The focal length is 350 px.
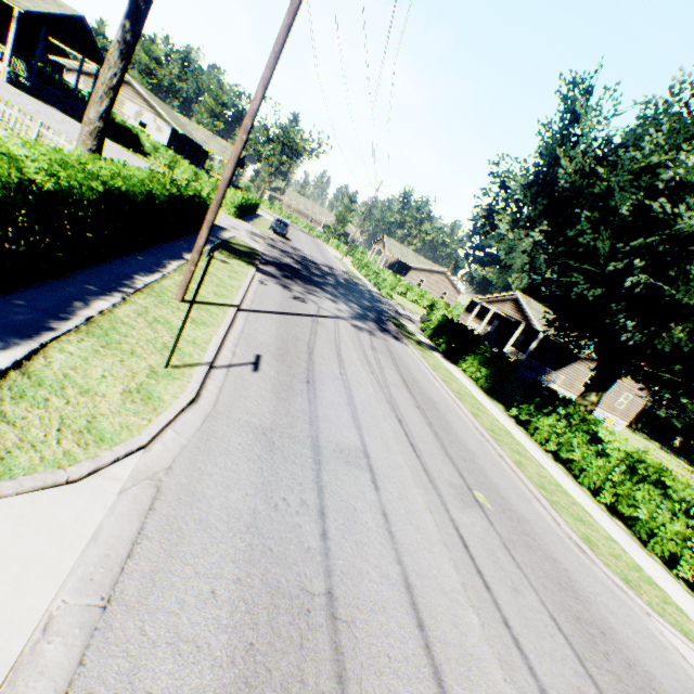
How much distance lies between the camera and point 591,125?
12156 mm

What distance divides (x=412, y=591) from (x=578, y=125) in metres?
16.5

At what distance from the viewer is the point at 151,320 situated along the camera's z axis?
277 inches

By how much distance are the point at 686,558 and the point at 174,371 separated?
1308 cm

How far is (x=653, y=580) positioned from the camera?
26.2 ft

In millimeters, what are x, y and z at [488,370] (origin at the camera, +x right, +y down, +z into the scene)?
(7372, 1215, 18078)

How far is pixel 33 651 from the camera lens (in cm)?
236

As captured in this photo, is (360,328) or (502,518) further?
(360,328)

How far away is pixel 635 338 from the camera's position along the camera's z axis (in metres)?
9.85

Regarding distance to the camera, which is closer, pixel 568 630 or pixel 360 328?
pixel 568 630

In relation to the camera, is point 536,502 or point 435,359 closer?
point 536,502

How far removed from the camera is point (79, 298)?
6.44 meters

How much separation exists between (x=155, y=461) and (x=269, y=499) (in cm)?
148

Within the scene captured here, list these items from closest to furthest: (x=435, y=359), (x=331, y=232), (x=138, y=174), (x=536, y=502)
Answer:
(x=536, y=502) → (x=138, y=174) → (x=435, y=359) → (x=331, y=232)

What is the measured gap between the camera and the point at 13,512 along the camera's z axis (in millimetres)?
2998

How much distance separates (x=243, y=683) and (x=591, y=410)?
1616cm

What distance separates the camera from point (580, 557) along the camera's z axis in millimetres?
7422

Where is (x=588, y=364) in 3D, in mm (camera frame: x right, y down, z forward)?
(21533, 1597, 30969)

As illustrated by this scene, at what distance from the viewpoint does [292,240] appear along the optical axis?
4153cm

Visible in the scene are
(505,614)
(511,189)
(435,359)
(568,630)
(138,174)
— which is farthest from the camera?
(435,359)

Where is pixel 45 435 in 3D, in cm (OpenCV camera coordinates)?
(-322, 94, 370)

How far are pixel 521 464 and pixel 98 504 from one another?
1071cm

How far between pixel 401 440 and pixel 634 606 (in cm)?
535
